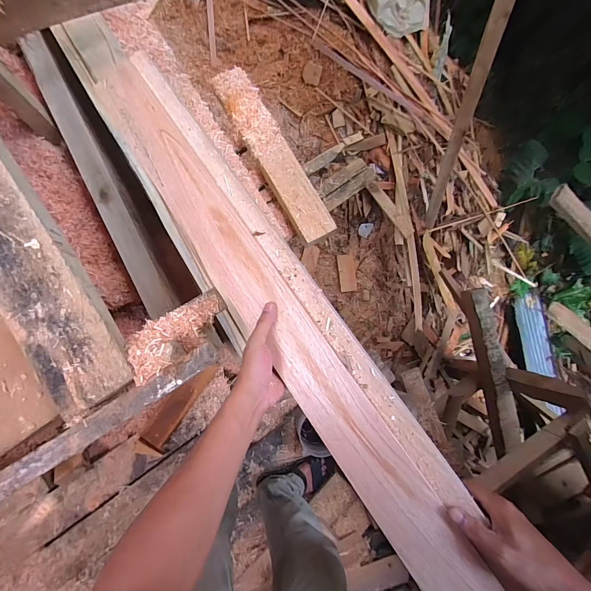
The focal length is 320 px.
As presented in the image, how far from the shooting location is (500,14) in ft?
3.263

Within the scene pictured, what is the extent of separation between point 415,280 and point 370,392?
4.677ft

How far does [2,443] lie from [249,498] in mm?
790

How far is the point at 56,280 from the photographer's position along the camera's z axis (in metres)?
0.499

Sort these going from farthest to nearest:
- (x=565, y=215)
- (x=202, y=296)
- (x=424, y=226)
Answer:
1. (x=424, y=226)
2. (x=565, y=215)
3. (x=202, y=296)

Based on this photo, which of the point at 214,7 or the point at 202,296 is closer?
the point at 202,296

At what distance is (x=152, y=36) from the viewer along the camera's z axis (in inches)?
42.99

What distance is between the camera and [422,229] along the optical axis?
1.759 m

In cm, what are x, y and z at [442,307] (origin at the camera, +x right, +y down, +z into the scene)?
(101.8, 8.4, 223.7)

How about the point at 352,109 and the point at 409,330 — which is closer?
the point at 352,109

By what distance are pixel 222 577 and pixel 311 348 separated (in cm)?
48.1

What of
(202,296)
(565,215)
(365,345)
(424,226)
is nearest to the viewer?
(202,296)

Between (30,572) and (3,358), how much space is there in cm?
93.3

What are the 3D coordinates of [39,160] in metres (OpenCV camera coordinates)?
(-0.671, -0.353, 0.847)

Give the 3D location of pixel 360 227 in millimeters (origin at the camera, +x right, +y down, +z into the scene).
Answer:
(366, -387, 1826)

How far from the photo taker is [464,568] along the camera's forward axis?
374mm

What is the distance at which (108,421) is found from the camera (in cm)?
47.9

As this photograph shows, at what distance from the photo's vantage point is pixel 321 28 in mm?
1738

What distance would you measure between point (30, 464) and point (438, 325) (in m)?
2.246

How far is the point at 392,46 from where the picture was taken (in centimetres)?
176.1

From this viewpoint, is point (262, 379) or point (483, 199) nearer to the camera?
point (262, 379)

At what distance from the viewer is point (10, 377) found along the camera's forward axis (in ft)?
1.684

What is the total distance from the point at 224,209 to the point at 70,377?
0.339 meters
